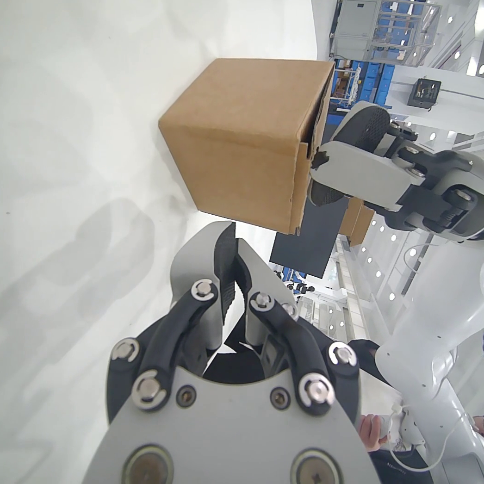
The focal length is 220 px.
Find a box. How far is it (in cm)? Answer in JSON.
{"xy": [242, 135], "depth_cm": 10.7}
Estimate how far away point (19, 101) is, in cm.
6.6
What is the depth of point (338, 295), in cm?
618.9
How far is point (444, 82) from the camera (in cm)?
510.3
